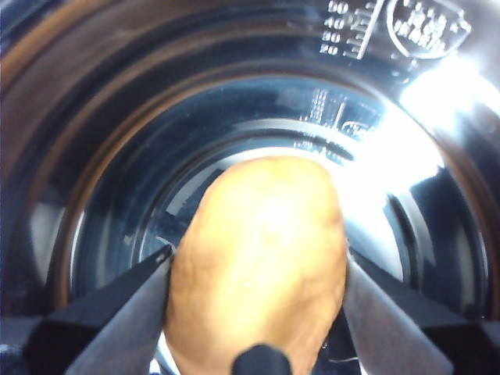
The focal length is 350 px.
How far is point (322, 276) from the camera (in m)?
0.10
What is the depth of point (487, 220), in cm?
13.3
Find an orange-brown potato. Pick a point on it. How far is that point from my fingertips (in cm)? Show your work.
Where the fingertips would meet: at (256, 254), depth ~ 13.4 cm
Orange-brown potato: at (262, 218), depth ~ 10.3 cm
Forward = object depth - fingertip depth = 10.3 - 13.4 = -3.1 cm
Right of the fingertips ~ 0.2 cm
Down from the fingertips ~ -1.7 cm
Total distance = sqrt(forward**2 + right**2 + down**2) = sqrt((-3.1)**2 + 0.2**2 + (-1.7)**2) = 3.5 cm
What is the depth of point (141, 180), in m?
0.17
